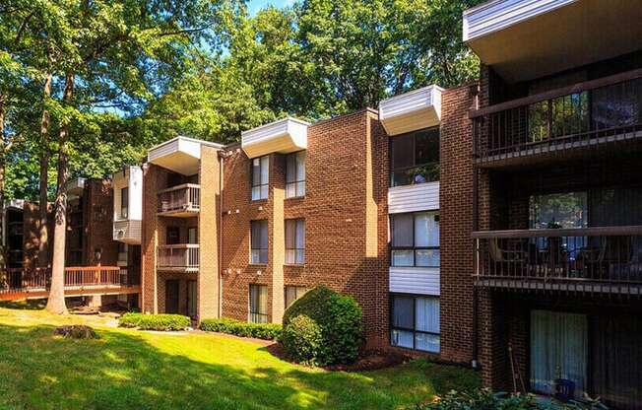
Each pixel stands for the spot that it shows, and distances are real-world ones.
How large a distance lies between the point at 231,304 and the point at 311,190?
22.6 ft

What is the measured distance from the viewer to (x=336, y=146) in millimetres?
15930

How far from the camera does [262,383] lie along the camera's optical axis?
10.0 m

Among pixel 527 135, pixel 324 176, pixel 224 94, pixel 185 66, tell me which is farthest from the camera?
pixel 224 94

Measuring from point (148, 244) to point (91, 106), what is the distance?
24.1 feet

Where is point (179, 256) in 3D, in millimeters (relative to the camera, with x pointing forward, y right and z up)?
(20594, -6726, -2461)

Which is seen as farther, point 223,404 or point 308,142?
point 308,142

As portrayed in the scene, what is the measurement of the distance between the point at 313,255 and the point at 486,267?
25.2 ft

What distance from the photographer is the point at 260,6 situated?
31156 millimetres

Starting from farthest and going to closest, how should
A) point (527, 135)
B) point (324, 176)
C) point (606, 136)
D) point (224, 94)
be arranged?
point (224, 94), point (324, 176), point (527, 135), point (606, 136)

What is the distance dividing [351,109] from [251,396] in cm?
2285

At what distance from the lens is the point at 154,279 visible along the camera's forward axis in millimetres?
22125

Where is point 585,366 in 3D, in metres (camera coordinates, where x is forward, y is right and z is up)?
(9.39, 5.74, -3.49)

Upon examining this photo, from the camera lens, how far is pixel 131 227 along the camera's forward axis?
23.5 metres

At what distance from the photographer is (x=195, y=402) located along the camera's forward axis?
8.23 metres

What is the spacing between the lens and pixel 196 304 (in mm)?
22047

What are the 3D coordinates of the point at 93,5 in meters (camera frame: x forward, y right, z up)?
(17.00, -8.96, 7.83)

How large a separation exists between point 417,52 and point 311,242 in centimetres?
1521

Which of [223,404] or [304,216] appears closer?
[223,404]

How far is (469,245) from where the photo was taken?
12.1 meters

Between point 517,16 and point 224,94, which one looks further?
point 224,94

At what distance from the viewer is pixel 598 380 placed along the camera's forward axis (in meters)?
9.22

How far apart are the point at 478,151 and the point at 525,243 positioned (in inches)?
93.1
